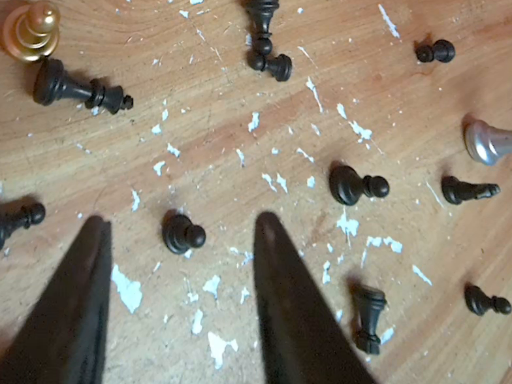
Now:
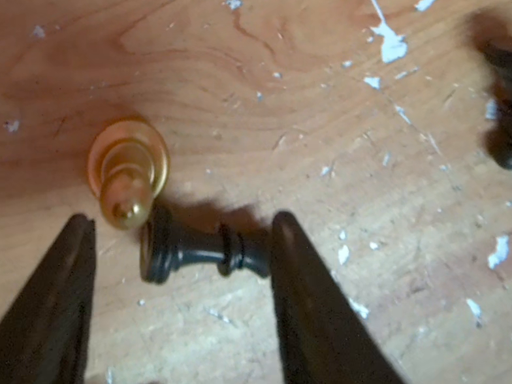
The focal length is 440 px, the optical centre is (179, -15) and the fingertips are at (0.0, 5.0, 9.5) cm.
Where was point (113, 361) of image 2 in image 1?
[4, 176]
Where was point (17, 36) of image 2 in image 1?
out of view
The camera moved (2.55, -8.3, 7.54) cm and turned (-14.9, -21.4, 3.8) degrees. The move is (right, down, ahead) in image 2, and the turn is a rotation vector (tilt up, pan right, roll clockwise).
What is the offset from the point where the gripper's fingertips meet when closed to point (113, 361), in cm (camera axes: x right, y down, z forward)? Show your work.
Match in image 1: (4, 176)
Lens distortion: small
Corrected for the turn = (4, 176) rotated by (14.9, 21.4, -3.8) degrees = (191, 47)
Parallax in y = 47 - 361 = -314 px
Pixels from centre = 47 - (-15) = 62 px
Depth = (focal length * move down - pixels from centre * move ahead) / parallax = (440 * (-8.3) - 62 * 7.54) / (-314) = (-3652 - 467.48) / (-314) = -4119.48 / (-314) = 13.1 cm
Right of the camera: about -2.0 cm
Down from the camera: about 10.5 cm
From the fingertips = (right, down, depth) - fingertips = (-2.0, 10.5, 13.1) - (0.0, 5.0, 9.5) = (-2.0, 5.5, 3.6) cm
Would closing now pinch that exact spot? no
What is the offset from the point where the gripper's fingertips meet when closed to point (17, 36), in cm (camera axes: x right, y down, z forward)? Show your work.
Match in image 1: out of view, so can't triangulate
Depth by eye: about 14.0 cm
Right of the camera = (x - centre x) * depth / focal length = (17 - 179) * 14.0 / 440 = -5.2 cm
Down from the camera = (y - centre y) * depth / focal length = (36 - (-15)) * 14.0 / 440 = 1.6 cm
From the fingertips = (right, down, depth) - fingertips = (-5.2, 1.6, 14.0) - (0.0, 5.0, 9.5) = (-5.2, -3.4, 4.5) cm
Would closing now pinch that exact spot? no
